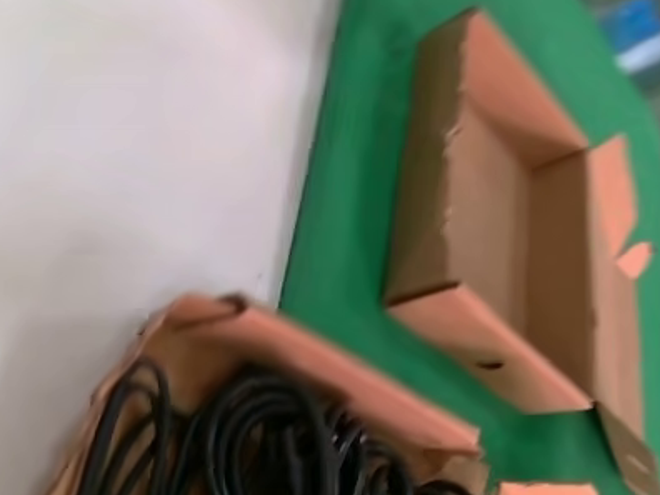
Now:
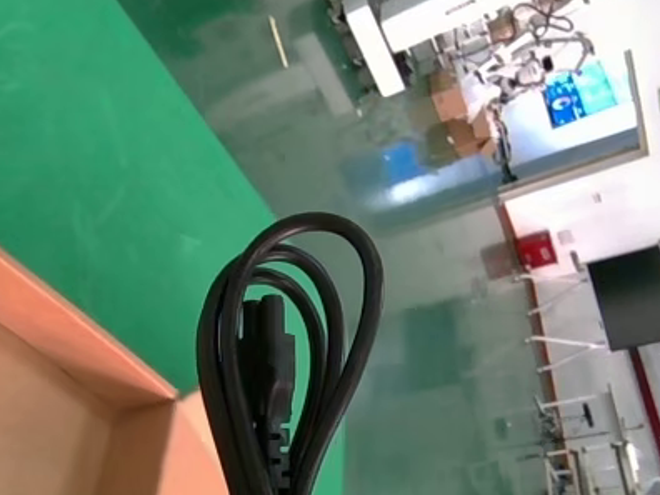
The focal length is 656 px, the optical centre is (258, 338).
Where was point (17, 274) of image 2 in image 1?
[501, 39]
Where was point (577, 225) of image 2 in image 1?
out of view
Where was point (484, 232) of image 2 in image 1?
out of view
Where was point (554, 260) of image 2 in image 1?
out of view
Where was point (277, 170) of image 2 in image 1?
hidden
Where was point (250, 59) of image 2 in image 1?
out of view
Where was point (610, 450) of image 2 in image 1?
out of view
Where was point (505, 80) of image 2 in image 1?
out of view
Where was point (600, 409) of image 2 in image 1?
out of view
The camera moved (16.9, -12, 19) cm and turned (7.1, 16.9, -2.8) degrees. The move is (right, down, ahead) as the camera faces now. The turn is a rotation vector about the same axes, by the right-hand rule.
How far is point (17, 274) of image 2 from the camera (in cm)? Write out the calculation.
Match in image 1: (501, 39)
Lens distortion: small
Without the rotation = (501, 39) rotated by (-7.1, -16.9, 2.8) degrees = (302, 154)
Shift in x = 302 - 17 = 285 px
Pixels from centre = 302 - 258 = 44 px
Depth = (focal length * move right - pixels from centre * move ahead) / shift = (656 * 16.9 - 44 * 19) / 285 = (11086.4 - 836) / 285 = 10250.4 / 285 = 36.0 cm
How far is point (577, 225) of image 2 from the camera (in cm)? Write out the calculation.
Match in image 1: out of view, so can't triangulate
Depth ≈ 638.4 cm
